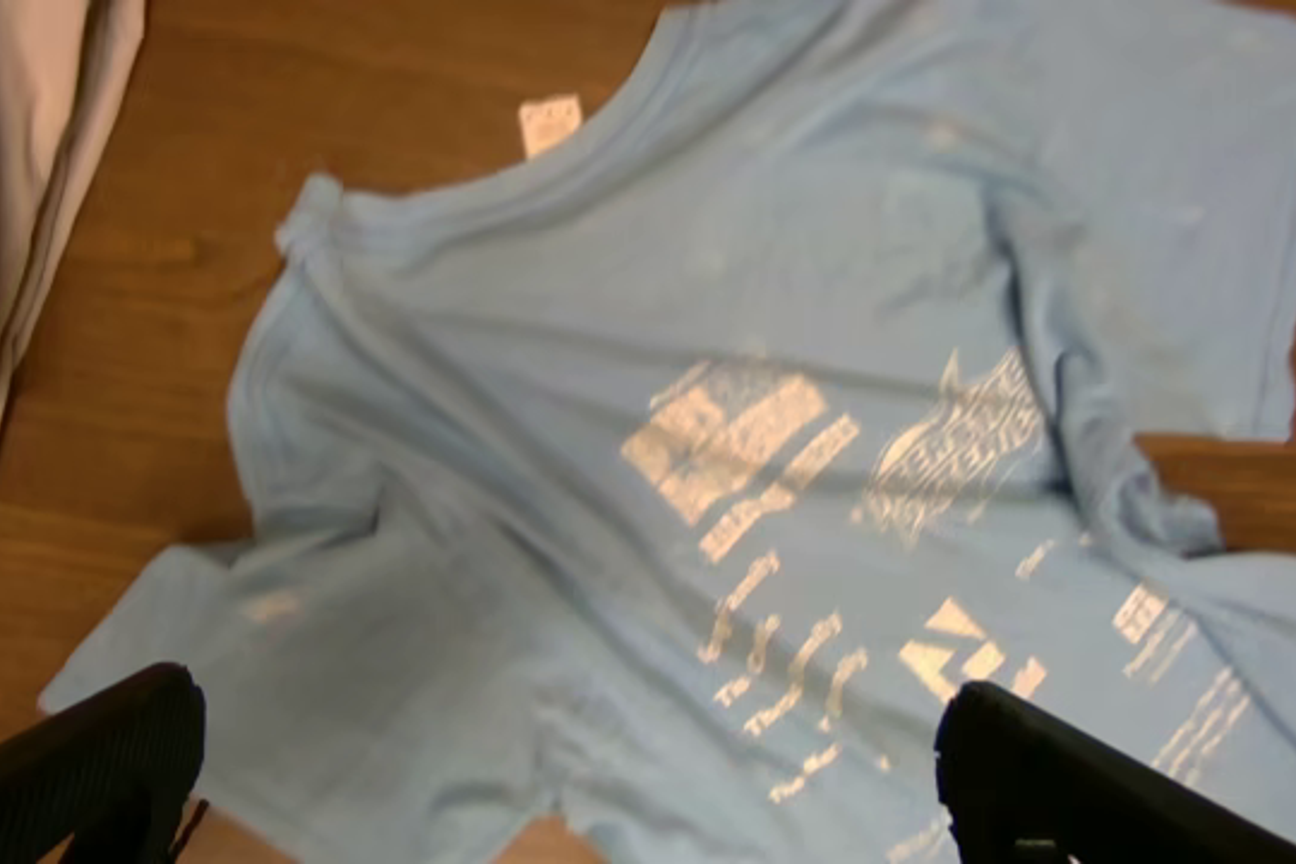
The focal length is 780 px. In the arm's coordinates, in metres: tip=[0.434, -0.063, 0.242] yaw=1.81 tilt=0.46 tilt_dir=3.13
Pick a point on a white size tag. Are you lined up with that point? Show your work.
White size tag: at (550, 116)
Where the gripper would land: (504, 507)
Gap right in the picture: about 0.018 m
Gap up in the picture: about 0.168 m
Picture right, in the arm's axes = (cos(yaw), sin(yaw)) = (cos(1.81), sin(1.81)) = (-0.237, 0.972)
Picture up, in the arm's axes = (-sin(yaw), cos(yaw)) = (-0.972, -0.237)
Move = gap right * picture right + gap up * picture up = 0.018 * (-0.237, 0.972) + 0.168 * (-0.972, -0.237) = (-0.168, -0.022) m
Goal = tip + move = (0.434, -0.063) + (-0.168, -0.022) = (0.266, -0.085) m
Length of the move = sqrt((-0.168)^2 + (-0.022)^2) = 0.169 m
Lined up (within 0.02 m)? 0.169 >= 0.02, so no
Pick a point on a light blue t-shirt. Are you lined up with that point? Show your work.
Light blue t-shirt: at (699, 392)
Where the gripper would land: (504, 507)
Gap right in the picture: about 0.085 m
Gap up in the picture: about 0.050 m
Picture right, in the arm's axes = (cos(yaw), sin(yaw)) = (cos(1.81), sin(1.81)) = (-0.237, 0.972)
Picture up, in the arm's axes = (-sin(yaw), cos(yaw)) = (-0.972, -0.237)
Move = gap right * picture right + gap up * picture up = 0.085 * (-0.237, 0.972) + 0.050 * (-0.972, -0.237) = (-0.069, 0.071) m
Goal = tip + move = (0.434, -0.063) + (-0.069, 0.071) = (0.365, 0.008) m
Length of the move = sqrt((-0.069)^2 + 0.071^2) = 0.099 m
Lined up (within 0.02 m)? 0.099 >= 0.02, so no
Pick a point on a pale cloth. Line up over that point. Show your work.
Pale cloth: at (58, 51)
Where the gripper would land: (504, 507)
Gap right in the picture: about -0.165 m
Gap up in the picture: about 0.170 m
Picture right, in the arm's axes = (cos(yaw), sin(yaw)) = (cos(1.81), sin(1.81)) = (-0.237, 0.972)
Picture up, in the arm's axes = (-sin(yaw), cos(yaw)) = (-0.972, -0.237)
Move = gap right * picture right + gap up * picture up = -0.165 * (-0.237, 0.972) + 0.170 * (-0.972, -0.237) = (-0.126, -0.201) m
Goal = tip + move = (0.434, -0.063) + (-0.126, -0.201) = (0.308, -0.264) m
Length of the move = sqrt((-0.126)^2 + (-0.201)^2) = 0.237 m
Lined up before moving (within 0.02 m)? 0.237 >= 0.02, so no
